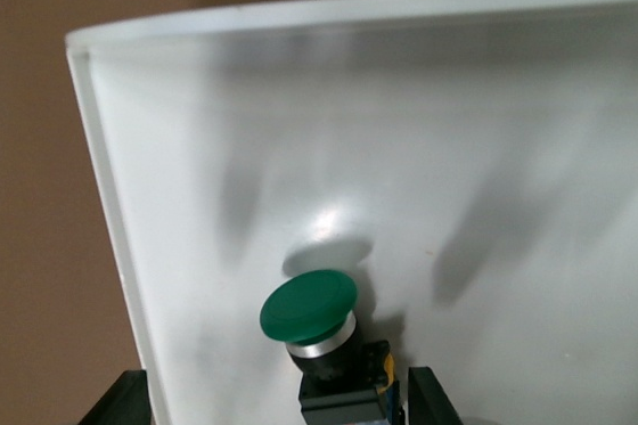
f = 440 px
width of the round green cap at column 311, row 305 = 4.0cm
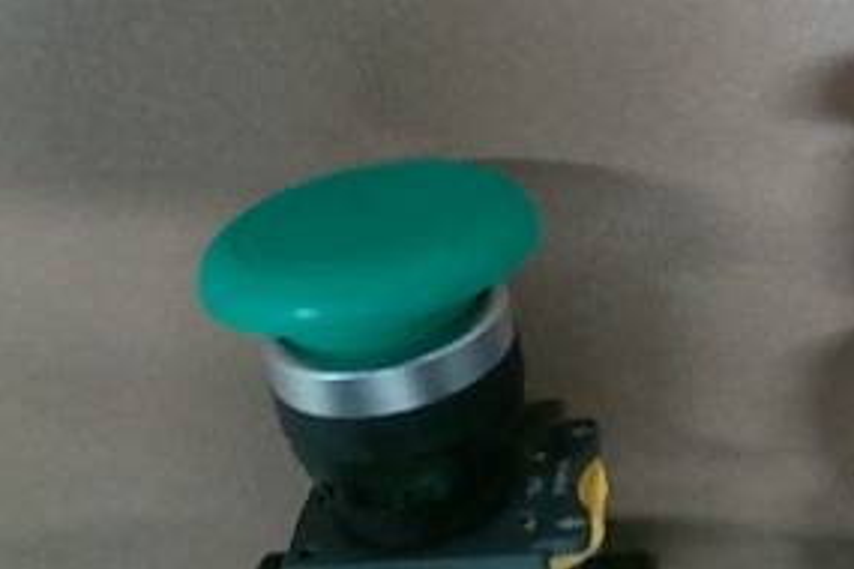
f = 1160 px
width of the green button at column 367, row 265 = 3.6cm
